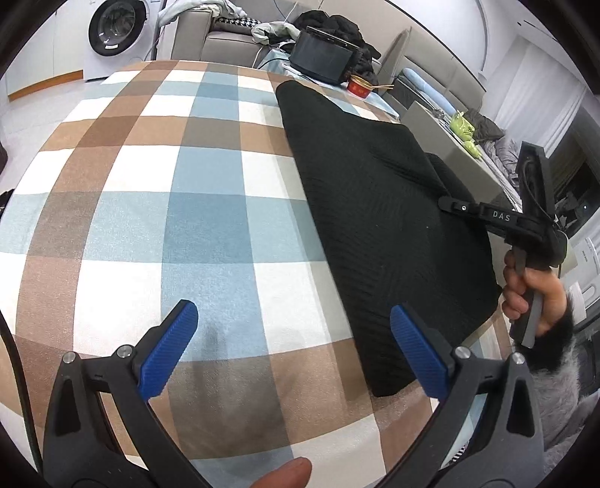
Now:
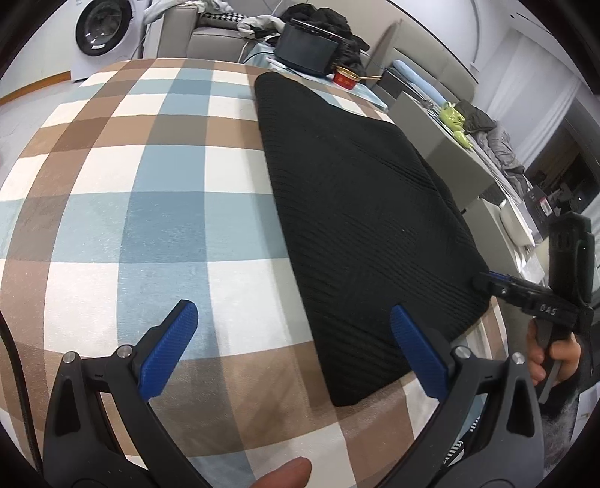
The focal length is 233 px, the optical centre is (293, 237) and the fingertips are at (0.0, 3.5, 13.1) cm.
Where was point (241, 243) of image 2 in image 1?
[282, 247]
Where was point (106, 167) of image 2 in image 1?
[140, 166]
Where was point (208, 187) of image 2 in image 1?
[246, 191]
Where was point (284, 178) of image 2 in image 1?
[315, 186]
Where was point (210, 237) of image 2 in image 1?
[254, 239]
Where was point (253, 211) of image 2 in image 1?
[290, 216]
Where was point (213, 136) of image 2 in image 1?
[245, 141]
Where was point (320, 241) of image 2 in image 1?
[356, 246]
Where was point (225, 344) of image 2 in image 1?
[275, 342]
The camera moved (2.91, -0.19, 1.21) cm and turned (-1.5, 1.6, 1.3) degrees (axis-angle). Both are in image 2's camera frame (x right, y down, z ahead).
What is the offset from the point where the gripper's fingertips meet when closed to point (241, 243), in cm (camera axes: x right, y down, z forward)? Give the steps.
In image 1: (282, 247)
Lens distortion: small
Without the rotation = (282, 247) rotated by (1.5, -1.6, -1.3) degrees = (276, 241)
Parallax in x = 276 - 241 = 35 px
Pixels from centre = 276 - 293 = -17 px
Depth = (focal length * move right - pixels from centre * move ahead) / parallax = (233 * 2.91 - (-17) * 1.21) / 35 = (678.03 - (-20.57)) / 35 = 698.6 / 35 = 20.0 cm
Right of the camera = (x - centre x) * depth / focal length = (241 - 293) * 20.0 / 233 = -4.5 cm
Down from the camera = (y - centre y) * depth / focal length = (243 - 237) * 20.0 / 233 = 0.5 cm
Offset = (right, down, depth) - fingertips = (-4.5, 0.5, 20.0) - (0.0, 3.5, 13.1) = (-4.5, -3.0, 6.9) cm
If I closed now, would that point be between the fingertips? no
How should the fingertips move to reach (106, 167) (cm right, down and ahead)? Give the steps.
In image 1: (140, 166)
Lens distortion: too large to triangulate
Depth: about 17.2 cm
Right of the camera: about -19.0 cm
Down from the camera: about -7.1 cm
Offset = (right, down, depth) - fingertips = (-19.0, -7.1, 17.2) - (0.0, 3.5, 13.1) = (-19.0, -10.6, 4.1) cm
If I closed now, would that point be between the fingertips? no
